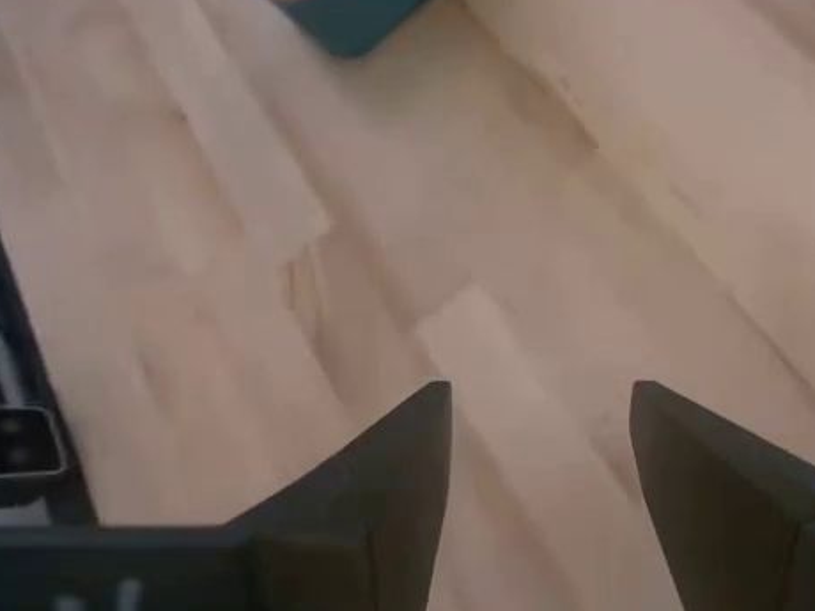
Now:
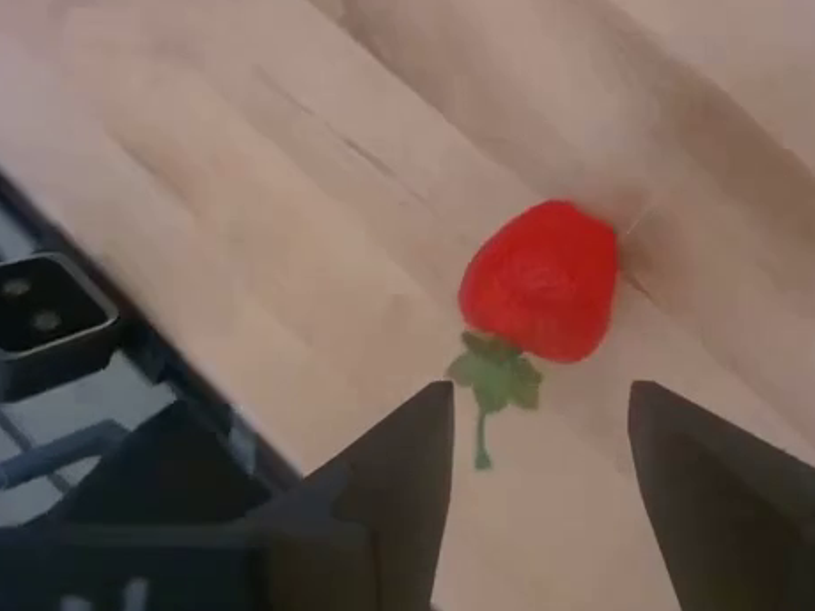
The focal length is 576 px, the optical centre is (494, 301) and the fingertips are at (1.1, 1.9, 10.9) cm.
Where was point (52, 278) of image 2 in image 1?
[36, 427]
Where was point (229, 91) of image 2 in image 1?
[226, 348]
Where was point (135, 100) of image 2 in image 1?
[163, 332]
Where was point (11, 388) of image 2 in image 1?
out of view
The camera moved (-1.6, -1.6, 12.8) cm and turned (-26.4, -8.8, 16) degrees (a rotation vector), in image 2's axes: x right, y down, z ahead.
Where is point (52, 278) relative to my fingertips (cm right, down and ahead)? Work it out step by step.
In image 1: (36, 427)
Lens distortion: small
With the camera's turn undone = (36, 427) rotated by (26.4, 8.8, -16) degrees = (188, 257)
Shift in x = 188 − 52 = 136 px
Pixels from centre = 188 − 494 = -306 px
Depth = (focal length × move right − pixels from centre × move ahead) / shift = (576 × (-1.6) − (-306) × 12.8) / 136 = (-921.6 − (-3916.8)) / 136 = 2995.2 / 136 = 22.0 cm
Right of the camera ≈ -17.1 cm
Down from the camera ≈ -0.9 cm
From the fingertips = (right, down, depth) − fingertips = (-17.1, -0.9, 22.0) − (1.1, 1.9, 10.9) = (-18.2, -2.8, 11.1) cm
Between the fingers? no
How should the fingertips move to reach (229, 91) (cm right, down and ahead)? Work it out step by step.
In image 1: (226, 348)
Lens distortion: small
With the camera's turn undone = (226, 348) rotated by (26.4, 8.8, -16) degrees = (304, 142)
Shift in x = 304 − 229 = 75 px
Pixels from centre = 304 − 494 = -190 px
Depth = (focal length × move right − pixels from centre × move ahead) / shift = (576 × (-1.6) − (-190) × 12.8) / 75 = (-921.6 − (-2432)) / 75 = 1510.4 / 75 = 20.1 cm
Right of the camera = (x − centre x) × depth / focal length = (229 − 494) × 20.1 / 576 = -9.2 cm
Down from the camera = (y − centre y) × depth / focal length = (91 − 301) × 20.1 / 576 = -7.3 cm
From the fingertips = (right, down, depth) − fingertips = (-9.2, -7.3, 20.1) − (1.1, 1.9, 10.9) = (-10.3, -9.2, 9.2) cm
Between the fingers? no
